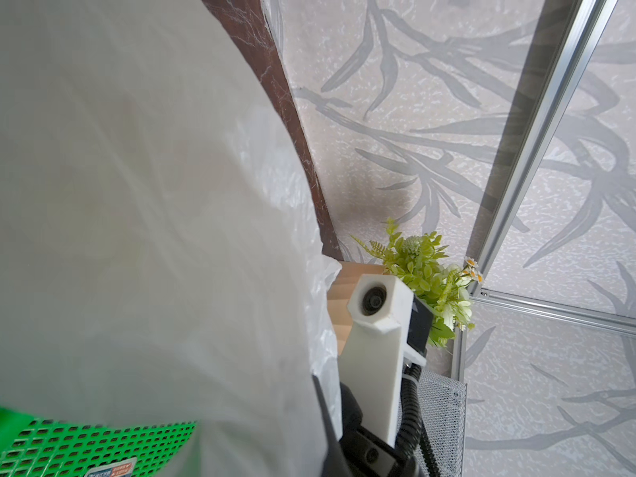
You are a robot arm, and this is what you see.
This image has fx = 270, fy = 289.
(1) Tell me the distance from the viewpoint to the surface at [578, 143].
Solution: 0.442 meters
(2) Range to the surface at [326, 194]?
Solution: 0.728 meters
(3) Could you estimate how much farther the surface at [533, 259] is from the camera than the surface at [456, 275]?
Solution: 0.223 meters
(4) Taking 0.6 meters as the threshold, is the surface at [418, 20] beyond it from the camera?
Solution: no
